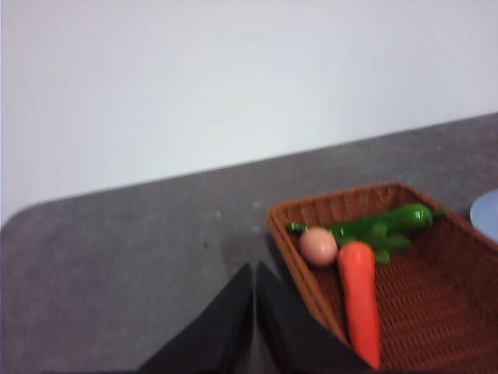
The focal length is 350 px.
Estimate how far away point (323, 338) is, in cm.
7.6
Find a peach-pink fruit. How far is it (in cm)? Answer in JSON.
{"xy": [318, 246], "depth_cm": 39.1}
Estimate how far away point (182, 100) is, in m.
0.685
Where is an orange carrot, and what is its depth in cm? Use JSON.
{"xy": [362, 300], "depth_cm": 32.1}
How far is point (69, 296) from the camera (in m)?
0.434
